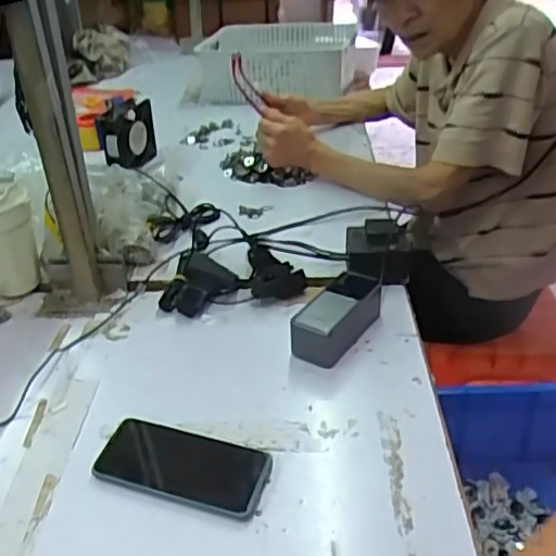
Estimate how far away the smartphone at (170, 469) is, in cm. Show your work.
Opposite edges: (105, 444), (264, 488)
Actual size across the line of sight ≈ 15.2 cm
Apparent size = √((264 − 105)² + (488 − 444)²) = 165 px
Focal length ≈ 640 px
Depth = focal length × actual size / apparent size = 640 × 15.2 / 165 = 59.0 cm
